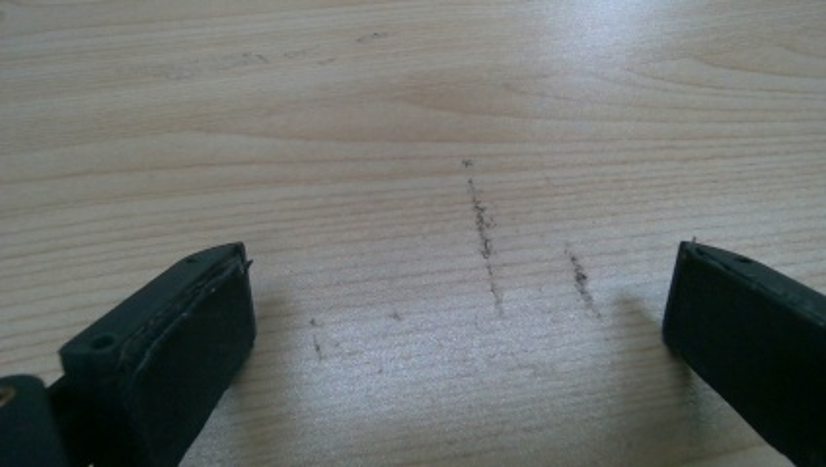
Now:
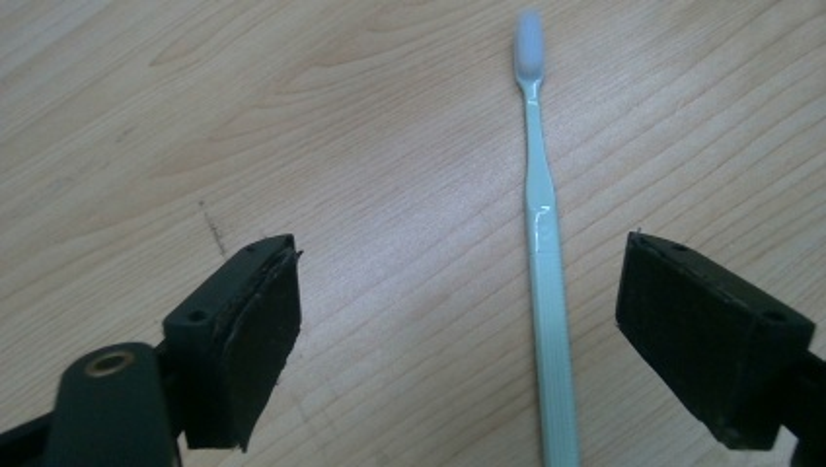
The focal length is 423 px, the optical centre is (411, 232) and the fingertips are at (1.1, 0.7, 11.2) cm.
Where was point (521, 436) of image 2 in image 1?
out of view
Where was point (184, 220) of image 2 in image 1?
[428, 176]
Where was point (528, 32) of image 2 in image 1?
out of view
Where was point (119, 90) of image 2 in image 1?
out of view
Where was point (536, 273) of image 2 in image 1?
out of view
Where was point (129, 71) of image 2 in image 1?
out of view
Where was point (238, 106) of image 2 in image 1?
[561, 63]
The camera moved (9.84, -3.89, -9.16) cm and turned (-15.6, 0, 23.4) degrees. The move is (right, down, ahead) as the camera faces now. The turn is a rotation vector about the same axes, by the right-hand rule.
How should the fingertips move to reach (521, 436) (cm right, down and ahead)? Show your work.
In image 1: out of view, so can't triangulate
Depth by eye ~ 16.1 cm
Right of the camera = (x - centre x) * depth / focal length = (521 - 411) * 16.1 / 423 = 4.2 cm
Down from the camera = (y - centre y) * depth / focal length = (436 - 232) * 16.1 / 423 = 7.8 cm
From the fingertips = (right, down, depth) - fingertips = (4.2, 7.8, 16.1) - (1.1, 0.7, 11.2) = (3.1, 7.1, 4.9) cm
Between the fingers? no
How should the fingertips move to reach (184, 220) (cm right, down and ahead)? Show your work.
In image 1: (428, 176)
Lens distortion: small
Corrected for the turn = (428, 176) rotated by (15.6, 0, -23.4) degrees = (379, 52)
Disparity in x = 379 - 184 = 195 px
Pixels from centre = 379 - 411 = -32 px
Depth = (focal length * move right - pixels from centre * move ahead) / disparity = (423 * 9.84 - (-32) * (-9.16)) / 195 = (4162.32 - 293.12) / 195 = 3869.2 / 195 = 19.8 cm
Right of the camera = (x - centre x) * depth / focal length = (184 - 411) * 19.8 / 423 = -10.6 cm
Down from the camera = (y - centre y) * depth / focal length = (220 - 232) * 19.8 / 423 = -0.6 cm
From the fingertips = (right, down, depth) - fingertips = (-10.6, -0.6, 19.8) - (1.1, 0.7, 11.2) = (-11.7, -1.3, 8.6) cm
Between the fingers? no
